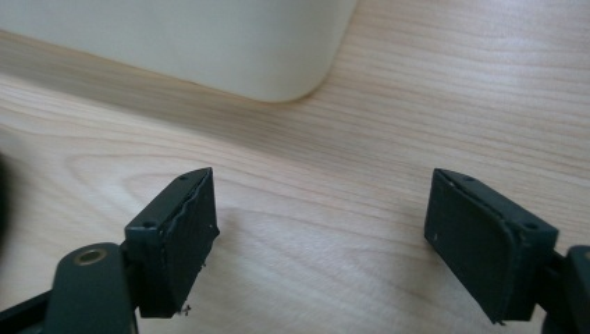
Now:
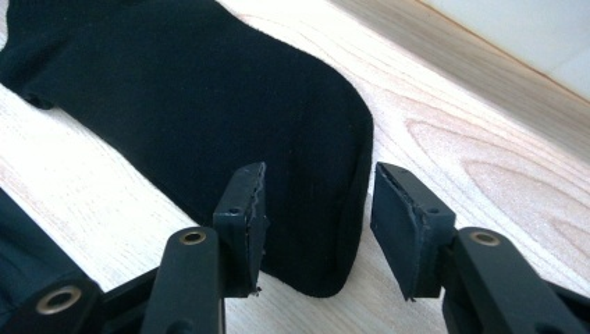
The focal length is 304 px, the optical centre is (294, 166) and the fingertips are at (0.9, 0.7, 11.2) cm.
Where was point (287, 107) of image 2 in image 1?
out of view
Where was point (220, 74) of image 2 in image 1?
out of view
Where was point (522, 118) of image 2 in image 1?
[184, 124]
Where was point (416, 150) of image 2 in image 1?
[75, 184]
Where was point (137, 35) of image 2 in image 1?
out of view
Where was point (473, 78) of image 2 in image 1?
[138, 103]
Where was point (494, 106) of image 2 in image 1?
[158, 121]
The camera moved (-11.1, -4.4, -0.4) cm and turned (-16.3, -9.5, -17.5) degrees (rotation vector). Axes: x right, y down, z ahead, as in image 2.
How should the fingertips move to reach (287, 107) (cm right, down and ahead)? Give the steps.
In image 1: out of view, so can't triangulate
Depth by eye: about 13.7 cm
Right of the camera = (x - centre x) * depth / focal length = (287 - 294) * 13.7 / 304 = -0.3 cm
Down from the camera = (y - centre y) * depth / focal length = (107 - 166) * 13.7 / 304 = -2.7 cm
Offset = (right, down, depth) - fingertips = (-0.3, -2.7, 13.7) - (0.9, 0.7, 11.2) = (-1.2, -3.4, 2.5) cm
Between the fingers? no
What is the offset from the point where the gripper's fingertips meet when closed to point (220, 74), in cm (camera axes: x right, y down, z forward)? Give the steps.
In image 1: out of view, so can't triangulate
Depth by eye: about 14.3 cm
Right of the camera = (x - centre x) * depth / focal length = (220 - 294) * 14.3 / 304 = -3.5 cm
Down from the camera = (y - centre y) * depth / focal length = (74 - 166) * 14.3 / 304 = -4.3 cm
Offset = (right, down, depth) - fingertips = (-3.5, -4.3, 14.3) - (0.9, 0.7, 11.2) = (-4.4, -5.0, 3.1) cm
Between the fingers? no
